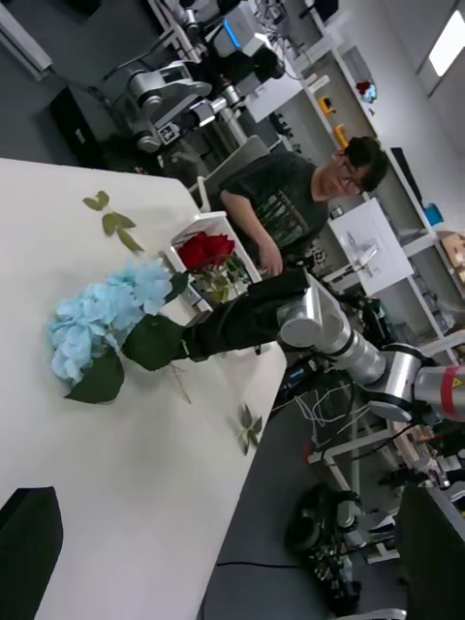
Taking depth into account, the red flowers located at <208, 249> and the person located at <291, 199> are 2.3 ft apart.
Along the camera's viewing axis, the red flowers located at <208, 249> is 3.1 ft out.
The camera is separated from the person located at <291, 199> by 4.9 ft.
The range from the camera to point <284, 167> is 4.8 ft.
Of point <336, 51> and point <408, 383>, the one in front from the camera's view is point <408, 383>.
